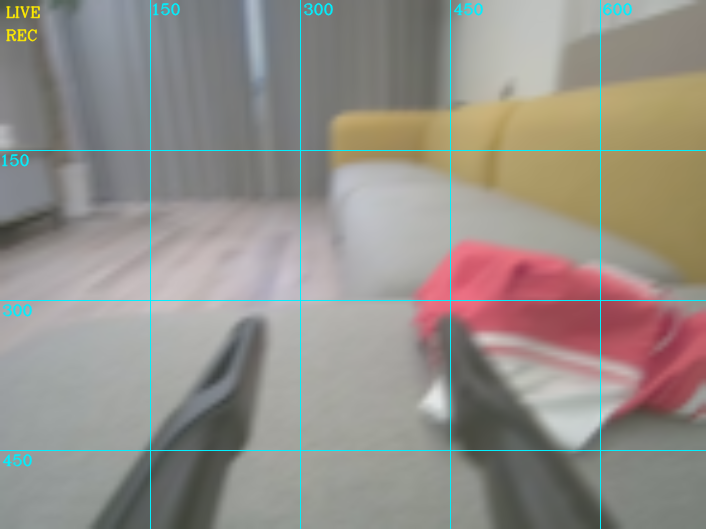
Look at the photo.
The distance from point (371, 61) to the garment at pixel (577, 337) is 11.8 feet.
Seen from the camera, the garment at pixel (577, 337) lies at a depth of 0.9 feet.
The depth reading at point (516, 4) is 7.1 feet.
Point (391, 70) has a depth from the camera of 11.5 feet.
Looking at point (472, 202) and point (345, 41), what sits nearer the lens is point (472, 202).
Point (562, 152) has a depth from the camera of 4.0 feet.
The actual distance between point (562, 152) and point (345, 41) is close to 8.8 feet.
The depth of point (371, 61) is 11.4 feet.
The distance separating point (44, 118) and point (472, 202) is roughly 10.3 feet.
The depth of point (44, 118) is 9.7 feet.
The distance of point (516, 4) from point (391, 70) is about 4.7 feet.
